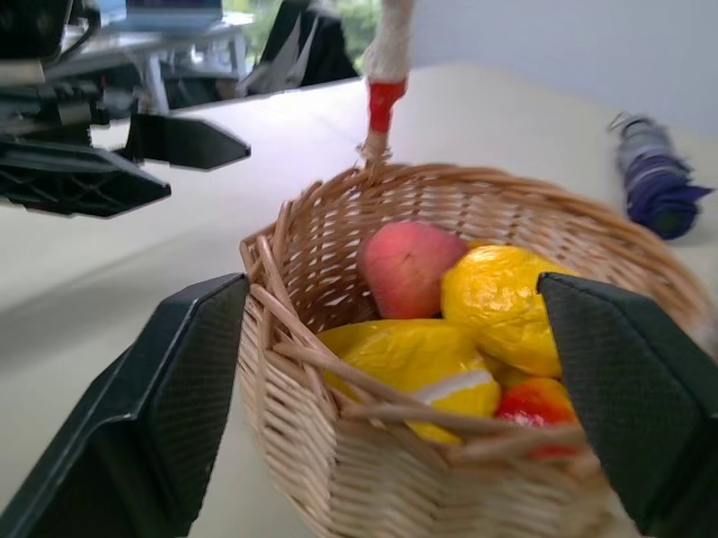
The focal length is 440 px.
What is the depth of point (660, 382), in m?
0.063
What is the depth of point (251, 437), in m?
0.203
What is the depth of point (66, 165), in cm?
17.7
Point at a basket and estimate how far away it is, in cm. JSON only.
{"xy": [344, 458], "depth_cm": 13.8}
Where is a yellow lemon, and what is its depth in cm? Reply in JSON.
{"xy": [491, 299], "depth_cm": 19.9}
